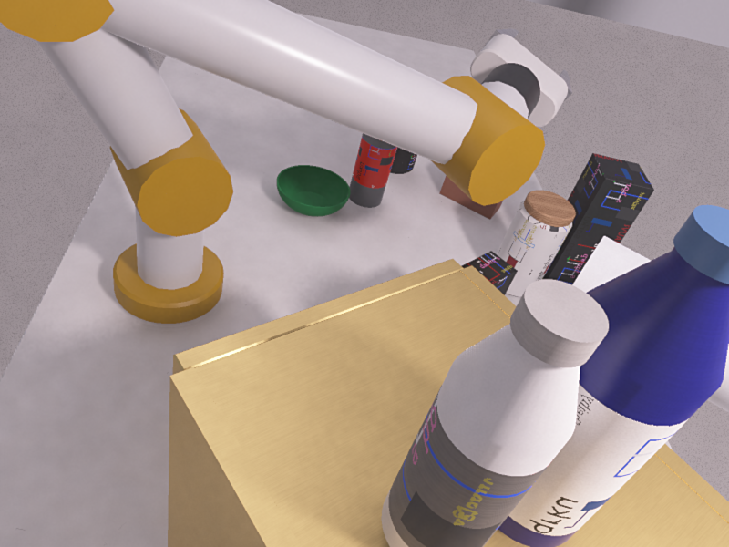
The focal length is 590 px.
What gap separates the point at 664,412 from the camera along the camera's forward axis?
228 mm

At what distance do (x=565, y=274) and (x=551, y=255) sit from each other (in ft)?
0.232

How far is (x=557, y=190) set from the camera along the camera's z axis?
256.3 centimetres

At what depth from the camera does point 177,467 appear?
377mm

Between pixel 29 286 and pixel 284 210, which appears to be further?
pixel 29 286

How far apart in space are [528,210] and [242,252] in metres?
0.410

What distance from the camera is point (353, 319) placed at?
400mm

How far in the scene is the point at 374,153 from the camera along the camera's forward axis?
36.69 inches

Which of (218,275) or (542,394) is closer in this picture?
(542,394)

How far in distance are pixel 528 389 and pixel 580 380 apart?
0.049 metres

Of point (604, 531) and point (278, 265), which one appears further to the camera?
point (278, 265)

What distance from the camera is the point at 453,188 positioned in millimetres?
1065

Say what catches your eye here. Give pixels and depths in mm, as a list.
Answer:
- bowl (313, 190): 990 mm
- bottle (496, 422): 211 mm
- box (600, 211): 831 mm

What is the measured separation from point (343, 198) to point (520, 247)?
296mm

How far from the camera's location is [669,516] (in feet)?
1.111

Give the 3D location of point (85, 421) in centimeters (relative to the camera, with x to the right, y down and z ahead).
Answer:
(-28.4, 15.1, 59.8)

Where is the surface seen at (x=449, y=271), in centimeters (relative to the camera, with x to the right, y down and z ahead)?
(6.7, -0.2, 46.4)

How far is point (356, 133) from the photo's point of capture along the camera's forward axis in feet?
3.900
